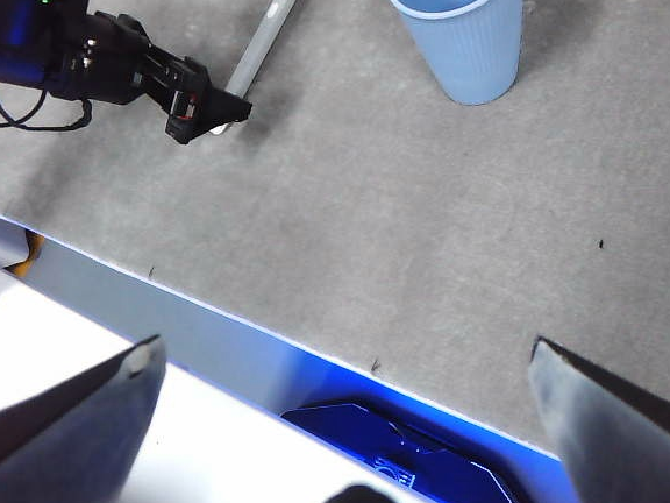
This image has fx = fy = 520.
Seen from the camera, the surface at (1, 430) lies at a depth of 0.085 metres.
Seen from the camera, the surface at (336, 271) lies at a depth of 0.384 metres.
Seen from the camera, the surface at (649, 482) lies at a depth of 0.089 metres.
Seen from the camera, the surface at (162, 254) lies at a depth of 0.455 metres.
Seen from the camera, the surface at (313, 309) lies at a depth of 0.382 metres.
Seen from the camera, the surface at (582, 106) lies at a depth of 0.350 metres.
